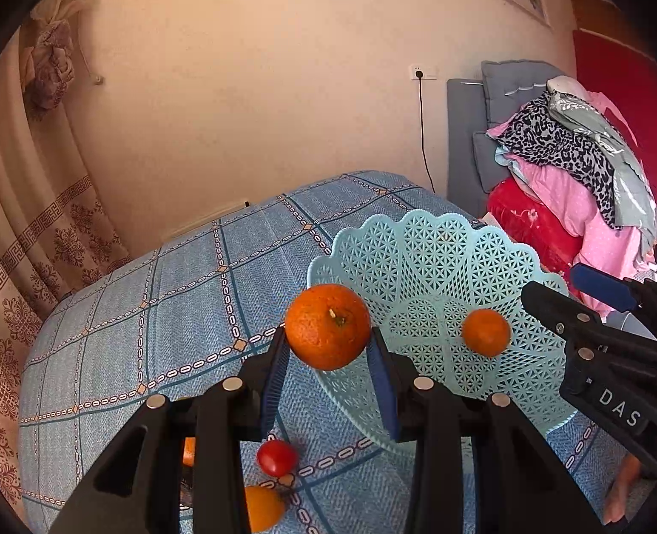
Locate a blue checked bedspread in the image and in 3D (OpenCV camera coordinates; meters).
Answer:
(115, 330), at (-0.283, 0.085, 0.256)

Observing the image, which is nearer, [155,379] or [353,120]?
[155,379]

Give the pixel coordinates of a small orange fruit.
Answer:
[263, 507]

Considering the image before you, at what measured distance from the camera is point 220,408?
0.206ft

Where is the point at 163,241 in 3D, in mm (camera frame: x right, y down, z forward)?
(-722, -113, 984)

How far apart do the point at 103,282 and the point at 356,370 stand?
0.492 metres

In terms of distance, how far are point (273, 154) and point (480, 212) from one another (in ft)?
3.712

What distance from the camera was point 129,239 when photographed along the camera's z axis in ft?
2.945

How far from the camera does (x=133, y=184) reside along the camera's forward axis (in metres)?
0.794

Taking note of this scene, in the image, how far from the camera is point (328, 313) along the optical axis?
10.4 cm

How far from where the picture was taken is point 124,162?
72.8 cm

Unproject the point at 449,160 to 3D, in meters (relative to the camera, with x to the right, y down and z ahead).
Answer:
(0.700, -0.616, 1.309)

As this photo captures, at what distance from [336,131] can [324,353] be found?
43.76 inches

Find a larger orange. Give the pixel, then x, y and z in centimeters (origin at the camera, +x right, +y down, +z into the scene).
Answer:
(327,326), at (0.0, 2.3, 10.2)

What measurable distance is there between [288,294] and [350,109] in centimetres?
101.9

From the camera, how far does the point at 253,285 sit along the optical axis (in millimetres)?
287

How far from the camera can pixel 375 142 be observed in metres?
1.118

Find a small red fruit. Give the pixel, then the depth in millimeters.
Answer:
(277, 457), 135 millimeters

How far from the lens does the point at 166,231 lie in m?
0.965

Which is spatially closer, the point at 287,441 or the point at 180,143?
the point at 287,441

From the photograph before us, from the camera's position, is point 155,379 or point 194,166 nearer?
point 155,379
